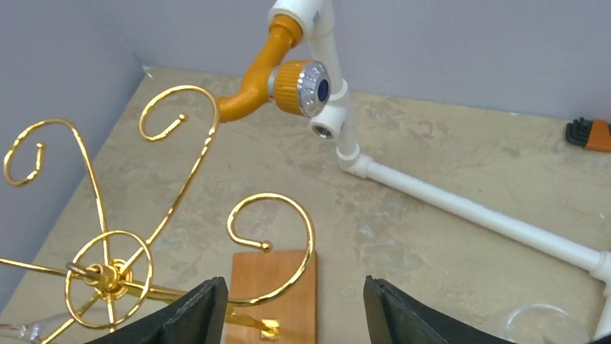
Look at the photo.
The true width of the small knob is 1.6 inches.
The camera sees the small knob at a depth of 9.6 inches.
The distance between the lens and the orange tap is 10.8 inches.
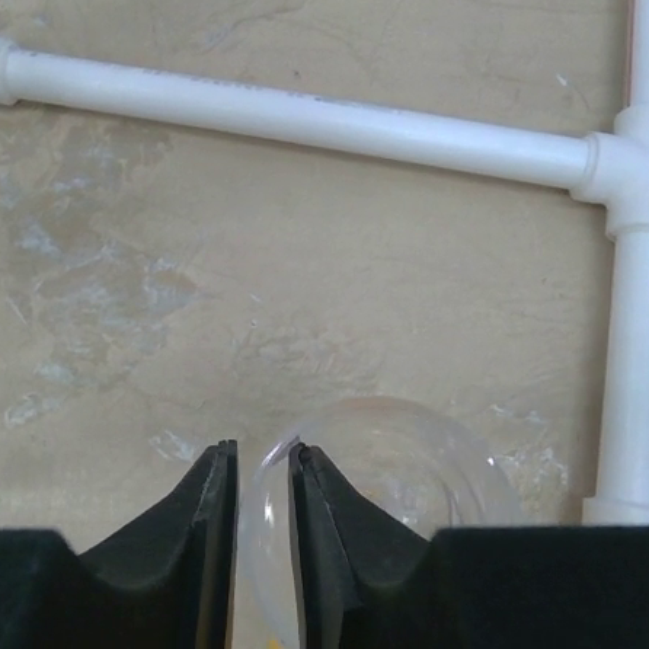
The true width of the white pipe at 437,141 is 0.9 inches.
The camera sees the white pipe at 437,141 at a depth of 12.2 inches.
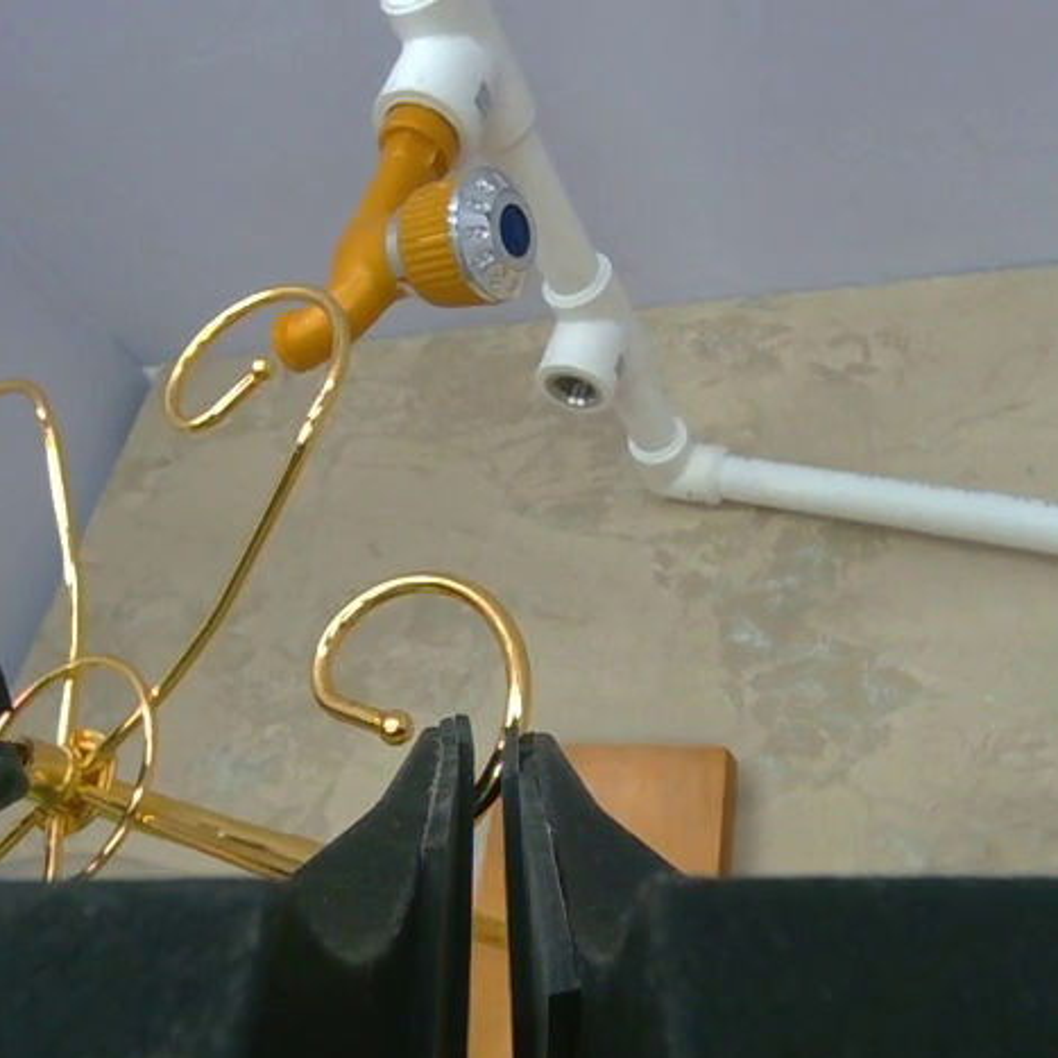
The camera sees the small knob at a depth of 10.8 inches.
